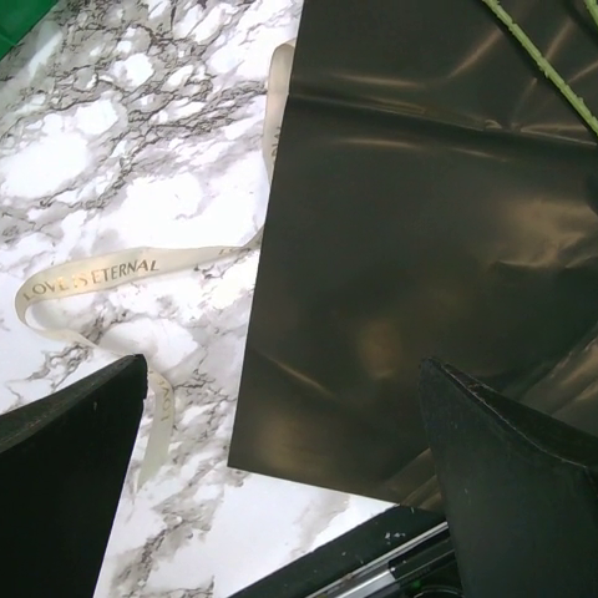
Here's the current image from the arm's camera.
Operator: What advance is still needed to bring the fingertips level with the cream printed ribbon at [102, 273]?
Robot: 16.8cm
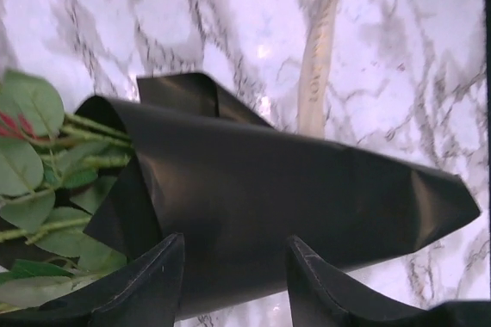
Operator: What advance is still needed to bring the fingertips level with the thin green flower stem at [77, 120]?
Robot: 10.4cm
